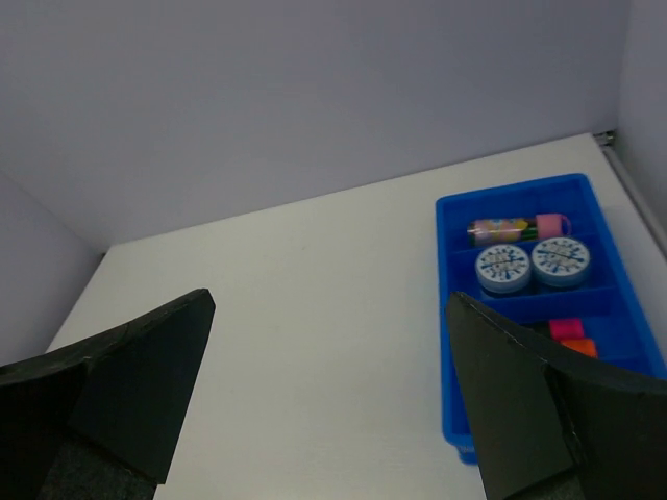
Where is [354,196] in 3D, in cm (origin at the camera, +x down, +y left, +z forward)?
(-9.9, -2.4, 80.0)

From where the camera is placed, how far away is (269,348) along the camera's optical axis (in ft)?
2.070

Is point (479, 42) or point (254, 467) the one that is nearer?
point (254, 467)

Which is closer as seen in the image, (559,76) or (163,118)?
(559,76)

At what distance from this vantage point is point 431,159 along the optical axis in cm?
77.4

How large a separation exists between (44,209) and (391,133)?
2.739ft

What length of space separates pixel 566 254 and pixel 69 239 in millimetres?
1083

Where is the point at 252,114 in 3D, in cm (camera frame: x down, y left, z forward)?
(-23.8, 16.1, 72.9)

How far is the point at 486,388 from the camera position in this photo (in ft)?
0.352

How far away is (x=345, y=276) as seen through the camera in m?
0.673

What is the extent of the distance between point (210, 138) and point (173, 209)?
0.238m

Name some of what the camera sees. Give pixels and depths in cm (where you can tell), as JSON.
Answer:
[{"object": "pink-topped tube", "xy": [516, 225], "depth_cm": 56.4}, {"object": "tray", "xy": [474, 284]}]

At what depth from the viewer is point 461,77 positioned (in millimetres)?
650

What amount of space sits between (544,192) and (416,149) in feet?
0.888

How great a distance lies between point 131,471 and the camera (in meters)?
0.095

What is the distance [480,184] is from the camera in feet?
2.296

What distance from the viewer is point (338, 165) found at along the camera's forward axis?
0.799 m
